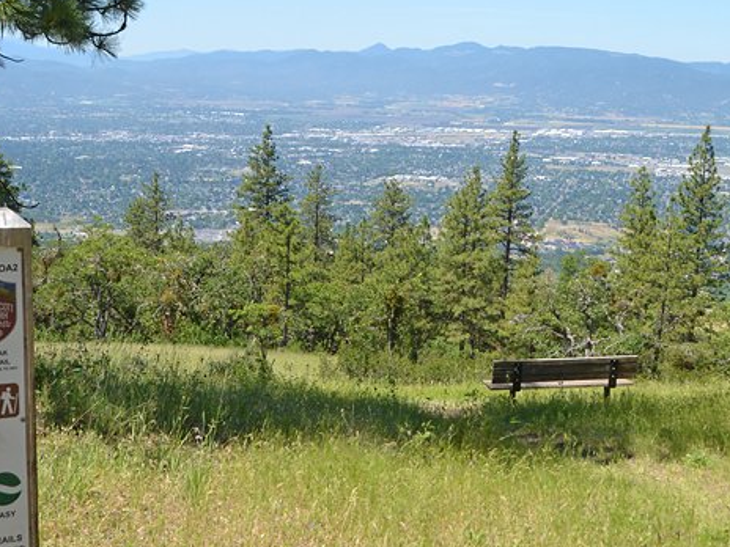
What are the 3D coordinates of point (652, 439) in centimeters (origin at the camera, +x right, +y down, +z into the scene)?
(288, 166, 849)

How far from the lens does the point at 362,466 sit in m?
5.64

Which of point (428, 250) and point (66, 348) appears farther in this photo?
point (428, 250)

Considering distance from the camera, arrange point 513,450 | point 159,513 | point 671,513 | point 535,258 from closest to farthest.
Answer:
point 159,513
point 671,513
point 513,450
point 535,258

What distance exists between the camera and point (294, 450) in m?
5.90

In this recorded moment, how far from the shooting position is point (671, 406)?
10.0 m

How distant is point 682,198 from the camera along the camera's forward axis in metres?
43.7

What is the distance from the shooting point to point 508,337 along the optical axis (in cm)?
4061

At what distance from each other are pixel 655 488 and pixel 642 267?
3589 centimetres

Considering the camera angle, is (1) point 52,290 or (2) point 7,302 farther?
(1) point 52,290

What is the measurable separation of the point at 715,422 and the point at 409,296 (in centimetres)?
2900

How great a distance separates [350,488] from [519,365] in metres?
6.10

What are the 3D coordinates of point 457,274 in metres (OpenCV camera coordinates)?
(4.90, 0.02, 44.11)

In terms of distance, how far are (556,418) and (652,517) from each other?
3841mm

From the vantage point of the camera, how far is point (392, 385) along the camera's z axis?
12.5 metres

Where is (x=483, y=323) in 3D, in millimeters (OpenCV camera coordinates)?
(6234, 2597, 43633)

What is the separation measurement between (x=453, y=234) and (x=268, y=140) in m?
14.5

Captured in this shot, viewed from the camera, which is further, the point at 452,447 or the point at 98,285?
the point at 98,285

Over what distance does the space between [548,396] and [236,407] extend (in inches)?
248

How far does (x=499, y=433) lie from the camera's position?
8.47m

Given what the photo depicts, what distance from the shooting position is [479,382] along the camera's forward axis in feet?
54.4

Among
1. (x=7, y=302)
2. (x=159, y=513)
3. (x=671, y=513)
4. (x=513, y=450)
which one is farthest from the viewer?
(x=513, y=450)

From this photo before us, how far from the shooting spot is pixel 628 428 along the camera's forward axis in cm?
889
